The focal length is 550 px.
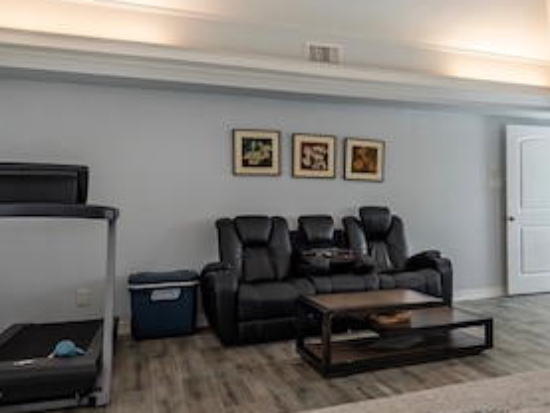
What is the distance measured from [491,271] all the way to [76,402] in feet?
16.4

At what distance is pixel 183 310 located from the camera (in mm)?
5334

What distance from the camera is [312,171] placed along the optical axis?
615 cm

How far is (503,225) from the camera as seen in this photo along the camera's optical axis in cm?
672

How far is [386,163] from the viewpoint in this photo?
6.39 metres

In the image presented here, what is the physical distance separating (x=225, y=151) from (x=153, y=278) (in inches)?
58.3

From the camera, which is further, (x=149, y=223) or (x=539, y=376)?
(x=149, y=223)

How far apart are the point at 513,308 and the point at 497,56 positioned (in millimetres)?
2993

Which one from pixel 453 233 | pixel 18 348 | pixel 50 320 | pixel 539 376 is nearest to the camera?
pixel 539 376

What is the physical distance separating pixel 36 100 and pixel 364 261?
3.35m

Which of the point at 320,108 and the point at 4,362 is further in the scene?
the point at 320,108

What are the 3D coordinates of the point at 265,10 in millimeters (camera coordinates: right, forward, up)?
(-42, 5562, 1887)

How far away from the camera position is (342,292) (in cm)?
502

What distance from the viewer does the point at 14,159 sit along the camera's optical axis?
5533 mm

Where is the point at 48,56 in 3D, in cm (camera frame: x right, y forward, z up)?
(-176, 507, 121)

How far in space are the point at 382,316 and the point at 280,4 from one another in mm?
3131

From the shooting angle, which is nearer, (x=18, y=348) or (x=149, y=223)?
(x=18, y=348)

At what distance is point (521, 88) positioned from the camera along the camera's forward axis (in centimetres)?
617

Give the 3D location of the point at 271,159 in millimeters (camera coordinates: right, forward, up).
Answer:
(11, 6017, 488)

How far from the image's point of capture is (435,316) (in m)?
4.46

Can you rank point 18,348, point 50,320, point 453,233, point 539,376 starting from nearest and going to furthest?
point 539,376
point 18,348
point 50,320
point 453,233

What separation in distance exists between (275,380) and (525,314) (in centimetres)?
309

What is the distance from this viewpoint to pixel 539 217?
6674 mm
